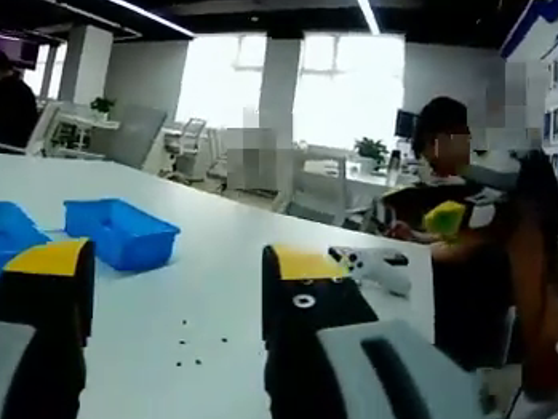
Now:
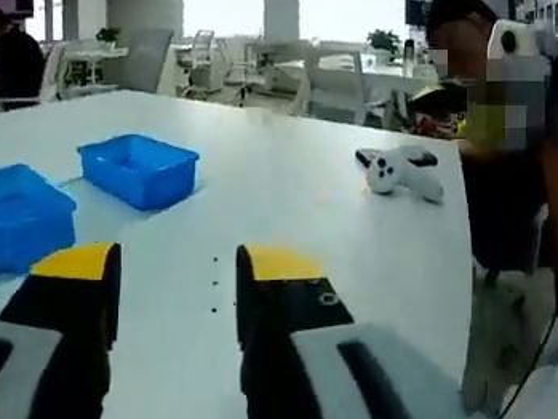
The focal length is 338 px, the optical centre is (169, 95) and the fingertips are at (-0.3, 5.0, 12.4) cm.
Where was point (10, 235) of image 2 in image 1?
out of view
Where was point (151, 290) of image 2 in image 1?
[121, 339]
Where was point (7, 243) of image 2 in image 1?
out of view
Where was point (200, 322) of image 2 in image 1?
[175, 373]
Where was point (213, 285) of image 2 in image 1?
[181, 344]
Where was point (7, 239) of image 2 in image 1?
out of view
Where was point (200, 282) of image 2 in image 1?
[172, 340]
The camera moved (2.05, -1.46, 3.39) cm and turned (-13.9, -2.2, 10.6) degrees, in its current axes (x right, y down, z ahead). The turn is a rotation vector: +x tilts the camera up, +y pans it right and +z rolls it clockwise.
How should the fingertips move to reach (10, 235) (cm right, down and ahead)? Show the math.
In image 1: out of view, so can't triangulate
Depth ≈ 29.2 cm
Right of the camera ≈ -16.0 cm
Down from the camera ≈ 14.1 cm
From the fingertips = (right, down, depth) - fingertips = (-16.0, 14.1, 29.2) - (-0.3, 5.0, 12.4) = (-15.7, 9.1, 16.8) cm
Between the fingers? no
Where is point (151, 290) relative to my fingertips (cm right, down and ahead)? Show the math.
In image 1: (121, 339)
Lens distortion: too large to triangulate
Depth ≈ 28.3 cm
Right of the camera ≈ -1.7 cm
Down from the camera ≈ 18.5 cm
From the fingertips = (right, down, depth) - fingertips = (-1.7, 18.5, 28.3) - (-0.3, 5.0, 12.4) = (-1.4, 13.5, 15.9) cm
Between the fingers? no
